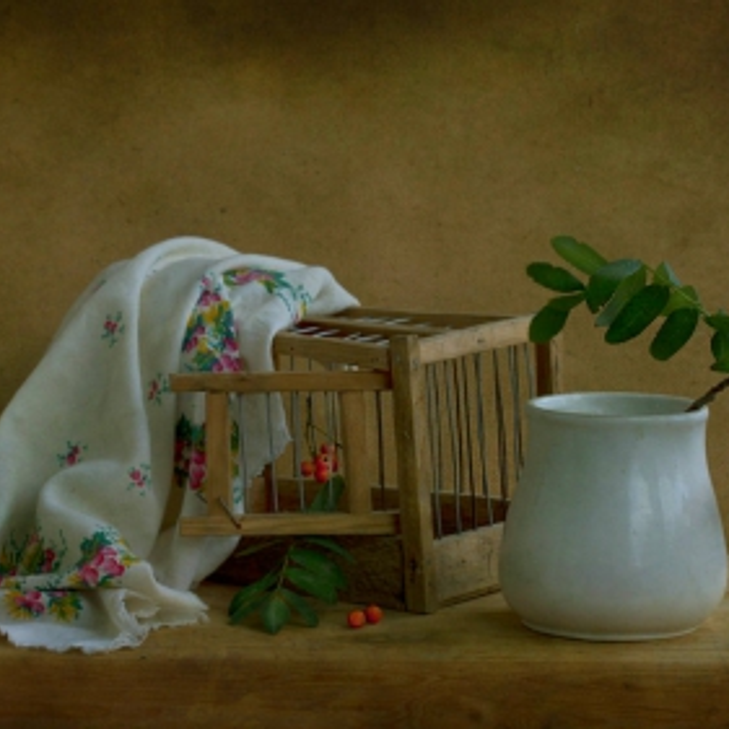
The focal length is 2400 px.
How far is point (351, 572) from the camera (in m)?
1.409
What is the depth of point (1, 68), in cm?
161.8
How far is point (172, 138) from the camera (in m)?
1.619
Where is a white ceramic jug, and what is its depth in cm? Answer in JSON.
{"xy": [613, 520], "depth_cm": 130.7}
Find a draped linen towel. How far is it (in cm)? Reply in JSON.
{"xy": [97, 463], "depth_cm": 142.5}
